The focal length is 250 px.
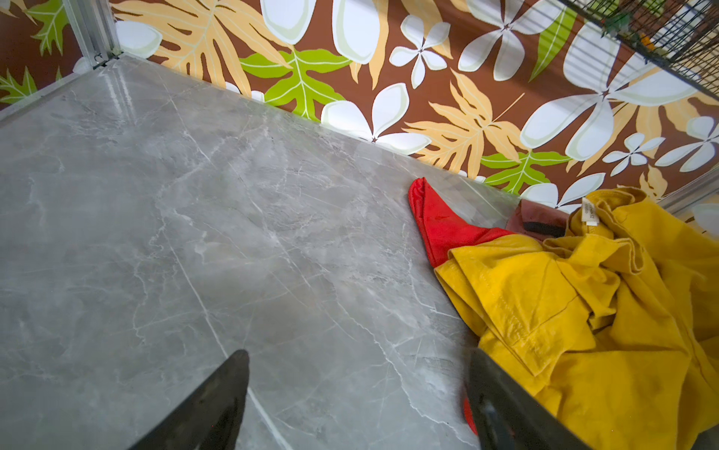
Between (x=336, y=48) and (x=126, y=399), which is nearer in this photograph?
(x=126, y=399)

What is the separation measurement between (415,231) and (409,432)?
0.765 feet

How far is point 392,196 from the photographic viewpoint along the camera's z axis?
417 millimetres

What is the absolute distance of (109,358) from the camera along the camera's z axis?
0.614 ft

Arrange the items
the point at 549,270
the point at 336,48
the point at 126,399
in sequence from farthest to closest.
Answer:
the point at 336,48 → the point at 549,270 → the point at 126,399

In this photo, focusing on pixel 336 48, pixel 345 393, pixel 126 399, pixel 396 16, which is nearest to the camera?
pixel 126 399

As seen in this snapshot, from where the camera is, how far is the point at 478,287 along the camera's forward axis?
0.902 feet

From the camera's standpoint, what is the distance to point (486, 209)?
498 mm

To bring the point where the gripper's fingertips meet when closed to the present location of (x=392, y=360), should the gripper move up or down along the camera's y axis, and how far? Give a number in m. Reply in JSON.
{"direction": "down", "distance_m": 0.082}

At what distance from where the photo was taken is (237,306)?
239 millimetres

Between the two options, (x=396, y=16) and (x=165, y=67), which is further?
(x=165, y=67)

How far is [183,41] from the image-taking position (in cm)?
41.6

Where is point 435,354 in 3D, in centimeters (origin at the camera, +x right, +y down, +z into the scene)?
(8.6, 13.7, 28.0)

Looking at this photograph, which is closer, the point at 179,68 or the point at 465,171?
the point at 179,68

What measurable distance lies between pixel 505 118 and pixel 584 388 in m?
0.43

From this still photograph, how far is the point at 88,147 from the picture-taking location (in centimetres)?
27.9

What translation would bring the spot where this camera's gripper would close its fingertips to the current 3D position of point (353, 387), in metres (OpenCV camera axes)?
(-0.003, 0.091, 0.138)

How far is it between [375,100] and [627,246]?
0.40 m

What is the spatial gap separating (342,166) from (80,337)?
33.7 centimetres

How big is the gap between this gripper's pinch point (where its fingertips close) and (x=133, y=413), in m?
0.19

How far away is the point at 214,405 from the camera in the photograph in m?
0.07

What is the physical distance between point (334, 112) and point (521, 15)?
1.068ft

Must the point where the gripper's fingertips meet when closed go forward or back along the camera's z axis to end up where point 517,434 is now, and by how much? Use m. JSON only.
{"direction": "back", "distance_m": 0.026}

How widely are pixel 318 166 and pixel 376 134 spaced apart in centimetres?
18.4

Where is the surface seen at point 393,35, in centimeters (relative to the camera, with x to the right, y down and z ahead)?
(5.5, -27.8, 40.1)

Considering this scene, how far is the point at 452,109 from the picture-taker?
1.575 feet

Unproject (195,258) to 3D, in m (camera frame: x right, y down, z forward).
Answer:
(-0.162, 0.034, 0.250)
